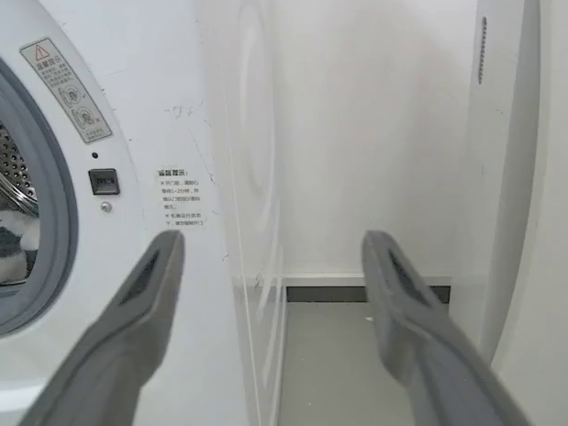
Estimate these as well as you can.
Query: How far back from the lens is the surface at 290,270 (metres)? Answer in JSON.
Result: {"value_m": 0.974}
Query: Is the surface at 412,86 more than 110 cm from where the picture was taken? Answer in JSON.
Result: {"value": false}
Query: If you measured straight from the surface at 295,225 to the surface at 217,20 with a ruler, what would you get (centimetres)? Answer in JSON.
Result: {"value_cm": 62.6}
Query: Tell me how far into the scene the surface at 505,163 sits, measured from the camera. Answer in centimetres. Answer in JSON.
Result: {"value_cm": 51.9}
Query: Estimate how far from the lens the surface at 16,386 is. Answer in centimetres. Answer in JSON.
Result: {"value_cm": 46.5}
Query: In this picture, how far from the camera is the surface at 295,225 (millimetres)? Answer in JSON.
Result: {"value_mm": 924}
